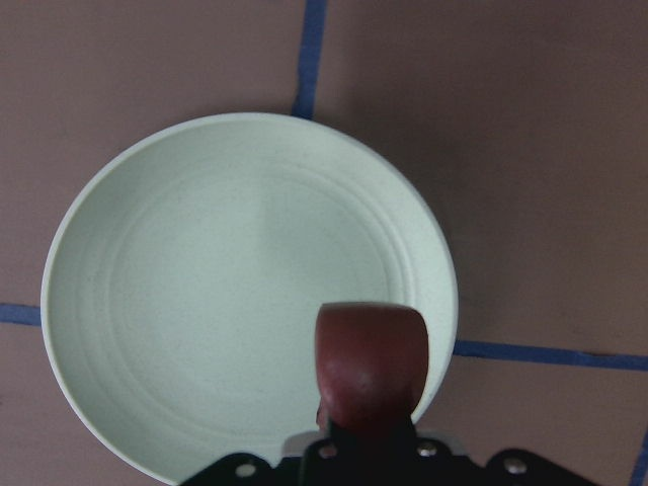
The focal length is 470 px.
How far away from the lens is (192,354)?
0.819 ft

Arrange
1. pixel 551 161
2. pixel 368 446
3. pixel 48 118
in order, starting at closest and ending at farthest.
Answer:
pixel 368 446
pixel 48 118
pixel 551 161

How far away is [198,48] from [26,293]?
0.150 meters

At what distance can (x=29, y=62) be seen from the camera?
0.212 meters

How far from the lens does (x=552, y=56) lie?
22.9 cm

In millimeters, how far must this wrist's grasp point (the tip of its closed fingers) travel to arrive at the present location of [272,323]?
99

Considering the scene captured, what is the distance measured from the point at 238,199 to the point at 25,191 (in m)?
0.102

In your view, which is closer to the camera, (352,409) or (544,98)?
(352,409)

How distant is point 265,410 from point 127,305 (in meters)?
0.094

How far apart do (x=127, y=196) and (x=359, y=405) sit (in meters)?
0.153

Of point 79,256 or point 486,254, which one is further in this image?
point 486,254

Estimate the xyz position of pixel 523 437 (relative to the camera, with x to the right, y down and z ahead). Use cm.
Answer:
(11.8, 11.9, 28.3)

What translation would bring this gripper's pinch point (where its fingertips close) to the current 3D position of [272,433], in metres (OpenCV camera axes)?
(-0.043, 0.049, 0.101)

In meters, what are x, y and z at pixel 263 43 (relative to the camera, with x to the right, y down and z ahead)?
(-0.030, -0.093, 0.217)

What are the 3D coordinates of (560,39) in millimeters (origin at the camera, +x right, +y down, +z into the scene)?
(113, -99, 227)

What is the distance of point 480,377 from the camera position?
0.887 ft

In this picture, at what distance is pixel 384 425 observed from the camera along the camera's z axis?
4.84 inches

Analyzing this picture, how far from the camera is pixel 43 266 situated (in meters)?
0.235

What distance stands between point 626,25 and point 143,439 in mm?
321

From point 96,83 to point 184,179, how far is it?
5.9cm

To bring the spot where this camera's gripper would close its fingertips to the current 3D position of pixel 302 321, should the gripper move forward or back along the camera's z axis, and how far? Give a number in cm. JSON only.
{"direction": "forward", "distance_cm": 9.0}

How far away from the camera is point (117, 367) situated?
0.241m

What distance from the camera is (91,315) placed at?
0.757 feet

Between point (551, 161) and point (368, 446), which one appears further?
point (551, 161)

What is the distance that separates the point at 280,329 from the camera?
250 mm

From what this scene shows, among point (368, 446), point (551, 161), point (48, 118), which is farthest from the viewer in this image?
point (551, 161)

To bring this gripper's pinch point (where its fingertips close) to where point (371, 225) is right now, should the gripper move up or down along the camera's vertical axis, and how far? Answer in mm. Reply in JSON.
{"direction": "up", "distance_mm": 67}
